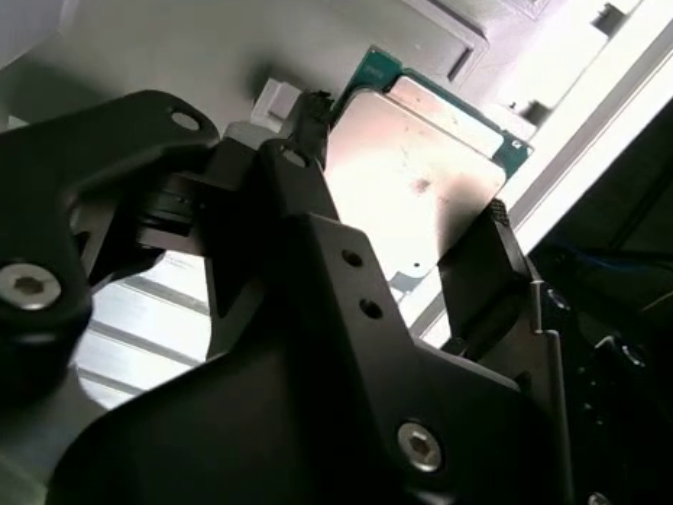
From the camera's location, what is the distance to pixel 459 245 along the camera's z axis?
15.4 cm

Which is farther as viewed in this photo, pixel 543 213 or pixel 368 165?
pixel 543 213

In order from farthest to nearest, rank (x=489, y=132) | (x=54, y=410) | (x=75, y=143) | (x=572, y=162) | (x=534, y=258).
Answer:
(x=534, y=258)
(x=572, y=162)
(x=489, y=132)
(x=75, y=143)
(x=54, y=410)

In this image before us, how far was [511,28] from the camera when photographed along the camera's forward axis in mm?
200

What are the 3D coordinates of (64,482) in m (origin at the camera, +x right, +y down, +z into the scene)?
(-0.027, 0.023, 0.056)

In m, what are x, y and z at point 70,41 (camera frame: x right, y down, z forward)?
(-0.093, -0.073, 0.205)

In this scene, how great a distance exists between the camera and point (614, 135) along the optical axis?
0.226 metres

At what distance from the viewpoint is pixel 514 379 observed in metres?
0.107

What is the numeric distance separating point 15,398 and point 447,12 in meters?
0.172

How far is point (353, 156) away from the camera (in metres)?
0.140

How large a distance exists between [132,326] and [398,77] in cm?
21.7

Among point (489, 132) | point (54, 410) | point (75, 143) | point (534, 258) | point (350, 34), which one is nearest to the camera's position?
point (54, 410)

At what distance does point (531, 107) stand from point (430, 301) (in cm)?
10.4

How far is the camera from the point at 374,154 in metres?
0.139

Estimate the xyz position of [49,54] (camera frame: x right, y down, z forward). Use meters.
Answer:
(-0.101, -0.070, 0.208)

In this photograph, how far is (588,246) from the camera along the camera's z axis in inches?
48.15

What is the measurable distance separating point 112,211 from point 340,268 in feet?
0.129

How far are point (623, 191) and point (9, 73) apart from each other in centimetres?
116.5

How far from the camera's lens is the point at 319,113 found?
0.138 meters

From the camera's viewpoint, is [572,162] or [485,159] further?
[572,162]

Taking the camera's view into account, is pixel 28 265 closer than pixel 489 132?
Yes

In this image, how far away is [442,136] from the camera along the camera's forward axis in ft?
0.448

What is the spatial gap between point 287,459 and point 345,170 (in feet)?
0.287
